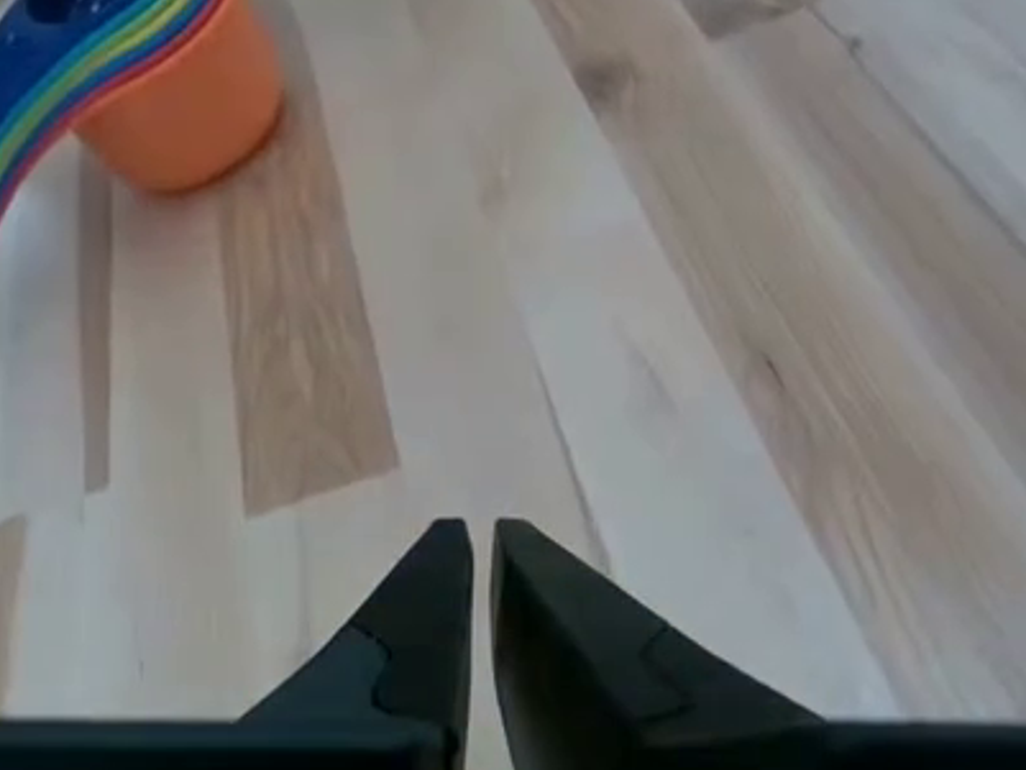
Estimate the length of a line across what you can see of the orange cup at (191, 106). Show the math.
Real span ≈ 7.2 cm
Edges: (129, 178), (262, 26)
Span in the image = √((262 − 129)² + (178 − 26)²) = 202 px
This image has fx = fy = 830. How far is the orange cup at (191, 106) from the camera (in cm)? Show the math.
Distance = focal length × real span / span in the image = 830 × 7.2 / 202 = 29.6 cm
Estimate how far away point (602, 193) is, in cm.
25.2
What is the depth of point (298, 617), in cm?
21.1
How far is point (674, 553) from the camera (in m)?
0.191
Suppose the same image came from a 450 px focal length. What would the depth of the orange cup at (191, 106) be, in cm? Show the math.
Distance = focal length × real span / span in the image = 450 × 7.2 / 202 = 16.0 cm
